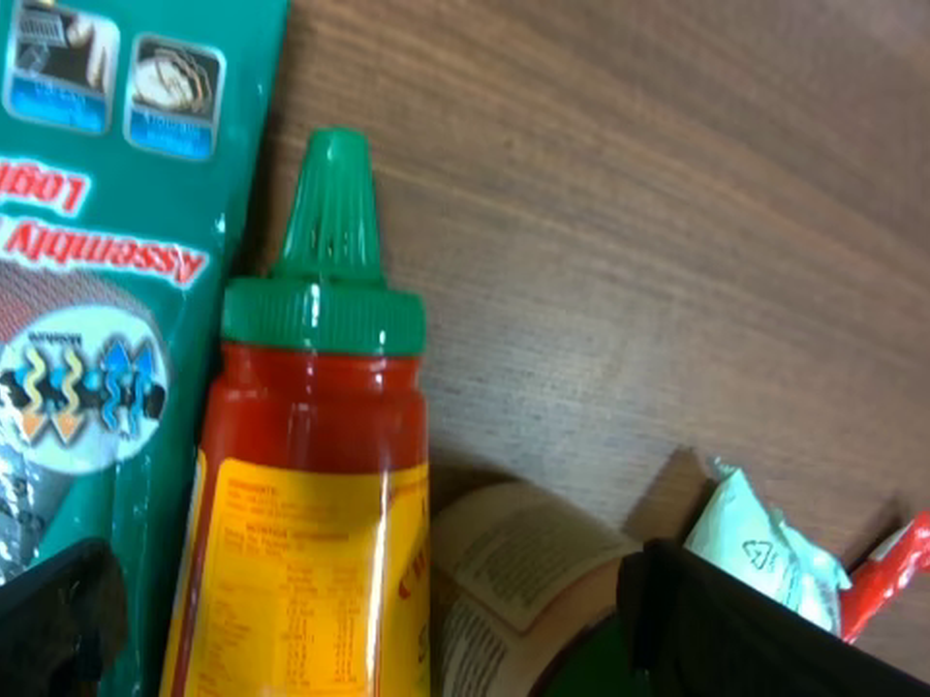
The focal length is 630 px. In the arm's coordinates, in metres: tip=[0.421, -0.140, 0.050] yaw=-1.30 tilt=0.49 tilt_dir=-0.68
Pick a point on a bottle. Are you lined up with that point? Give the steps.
Bottle: pixel (305, 589)
Going straight down, the gripper lands at: (340, 529)
Error right in the image ≈ -0.006 m
Error up in the image ≈ -0.010 m
Image right, in the arm's axes = (cos(yaw), sin(yaw)) = (cos(-1.30), sin(-1.30)) = (0.267, -0.964)
Image up, in the arm's axes = (-sin(yaw), cos(yaw)) = (0.964, 0.267)
Move = error right · image right + error up · image up = -0.006 · (0.267, -0.964) + (-0.010) · (0.964, 0.267) = (-0.011, 0.003) m
Goal = tip + move = (0.421, -0.140) + (-0.011, 0.003) = (0.410, -0.137) m
Distance to move = √((-0.011)² + 0.003²) = 0.011 m
Lined up (within 0.02 m)? 0.011 < 0.02, so yes
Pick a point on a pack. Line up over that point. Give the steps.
Pack: pixel (12, 138)
Going straight down, the gripper lands at: (340, 529)
Error right in the image ≈ -0.047 m
Error up in the image ≈ 0.066 m
Image right, in the arm's axes = (cos(yaw), sin(yaw)) = (cos(-1.30), sin(-1.30)) = (0.267, -0.964)
Image up, in the arm's axes = (-sin(yaw), cos(yaw)) = (0.964, 0.267)
Move = error right · image right + error up · image up = -0.047 · (0.267, -0.964) + 0.066 · (0.964, 0.267) = (0.051, 0.063) m
Goal = tip + move = (0.421, -0.140) + (0.051, 0.063) = (0.472, -0.077) m
Distance to move = √(0.051² + 0.063²) = 0.081 m
Lined up already (within 0.02 m)? 0.081 ≥ 0.02, so no
